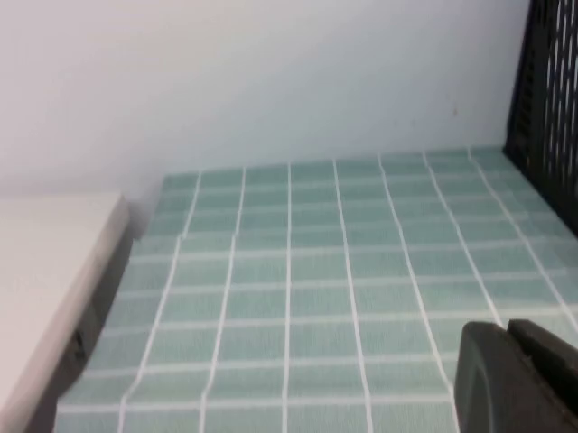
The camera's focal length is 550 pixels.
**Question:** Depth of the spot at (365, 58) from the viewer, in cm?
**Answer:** The range from the camera to the spot at (365, 58) is 54.3 cm.

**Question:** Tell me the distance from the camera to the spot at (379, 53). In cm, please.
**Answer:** The spot at (379, 53) sits 54.1 cm from the camera.

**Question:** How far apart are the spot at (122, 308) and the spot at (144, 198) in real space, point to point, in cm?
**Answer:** The segment joining the spot at (122, 308) and the spot at (144, 198) has a length of 21.8 cm.

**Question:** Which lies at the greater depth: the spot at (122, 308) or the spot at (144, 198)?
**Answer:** Of the spot at (122, 308) and the spot at (144, 198), the one with the larger depth is the spot at (144, 198).

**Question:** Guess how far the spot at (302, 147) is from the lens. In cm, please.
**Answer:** The spot at (302, 147) is at a depth of 59.9 cm.

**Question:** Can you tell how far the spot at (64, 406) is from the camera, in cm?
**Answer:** The z-distance from the camera to the spot at (64, 406) is 35.6 cm.

